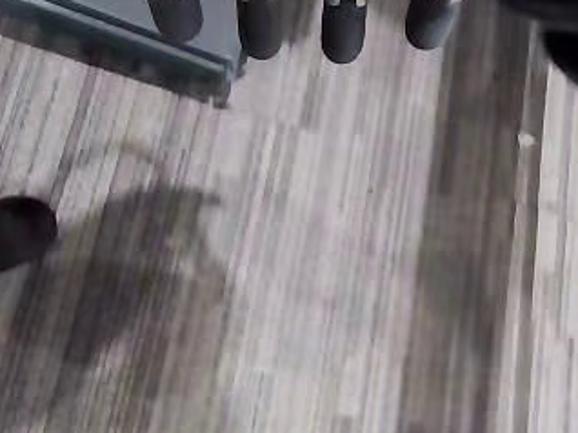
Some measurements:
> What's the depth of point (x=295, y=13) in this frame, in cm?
71.9 centimeters
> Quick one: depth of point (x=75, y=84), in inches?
23.4 inches
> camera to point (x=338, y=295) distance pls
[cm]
70.4 centimeters
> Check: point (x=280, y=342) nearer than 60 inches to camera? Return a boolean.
true
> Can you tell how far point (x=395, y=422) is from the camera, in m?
0.722 meters
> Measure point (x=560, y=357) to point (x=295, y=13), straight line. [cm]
65.0 centimeters
